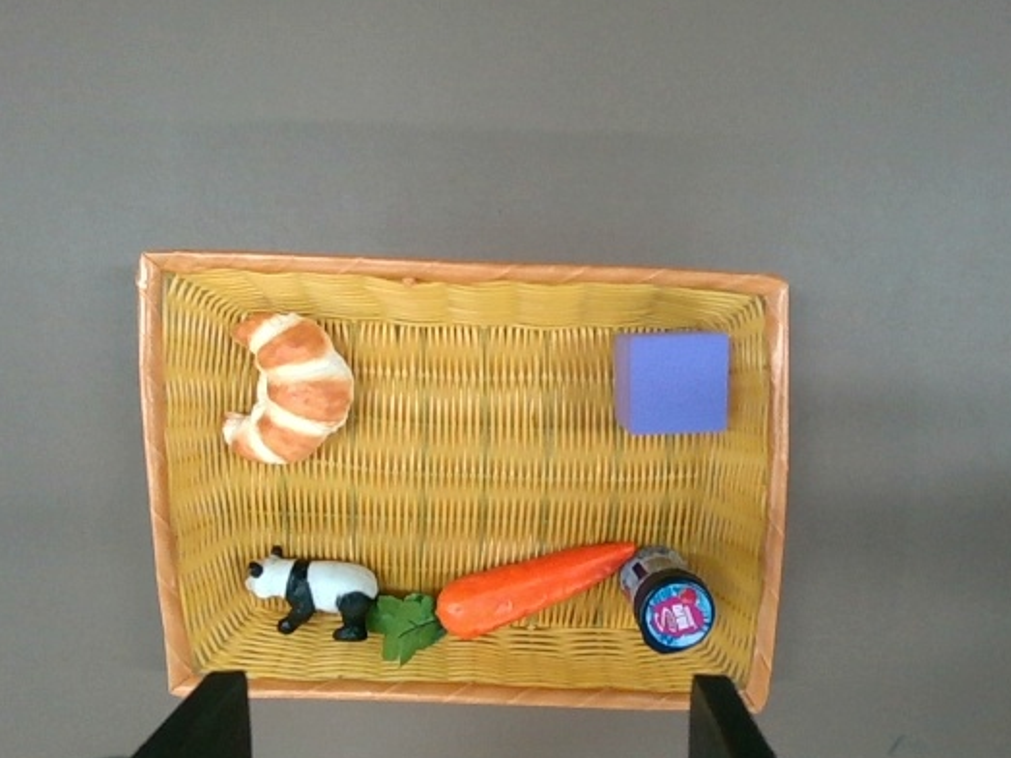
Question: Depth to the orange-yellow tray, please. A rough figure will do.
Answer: roughly 47 cm

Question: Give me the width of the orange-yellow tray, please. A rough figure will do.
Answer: roughly 28 cm

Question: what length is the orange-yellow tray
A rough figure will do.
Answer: roughly 40 cm

